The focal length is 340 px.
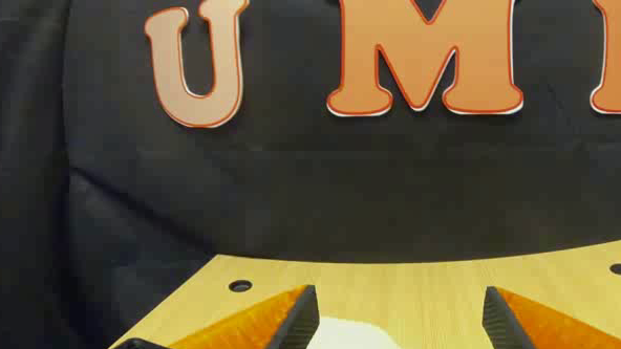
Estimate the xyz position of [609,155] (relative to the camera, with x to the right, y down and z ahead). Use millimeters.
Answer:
(616, -33, 494)

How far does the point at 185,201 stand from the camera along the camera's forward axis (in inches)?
30.01

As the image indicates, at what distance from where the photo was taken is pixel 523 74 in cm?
49.4

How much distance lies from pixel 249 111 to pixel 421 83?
0.34 metres

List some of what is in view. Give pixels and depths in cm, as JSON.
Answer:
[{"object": "desk", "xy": [426, 289], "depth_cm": 63.1}]

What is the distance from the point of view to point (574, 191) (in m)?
0.55

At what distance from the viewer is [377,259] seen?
0.73 metres

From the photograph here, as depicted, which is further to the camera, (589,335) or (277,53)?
(277,53)

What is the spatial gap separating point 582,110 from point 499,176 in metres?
0.23

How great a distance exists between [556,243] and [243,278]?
0.74 meters

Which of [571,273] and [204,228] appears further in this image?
[204,228]

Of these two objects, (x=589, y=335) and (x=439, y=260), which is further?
(x=439, y=260)

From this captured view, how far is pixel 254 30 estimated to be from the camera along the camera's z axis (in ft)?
1.93

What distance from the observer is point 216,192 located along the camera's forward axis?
0.73 metres

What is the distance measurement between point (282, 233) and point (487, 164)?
18.38 inches

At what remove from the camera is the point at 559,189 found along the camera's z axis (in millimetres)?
553

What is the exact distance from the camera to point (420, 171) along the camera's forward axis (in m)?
0.63

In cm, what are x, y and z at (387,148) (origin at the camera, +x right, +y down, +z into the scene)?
(14.6, -5.7, 62.6)
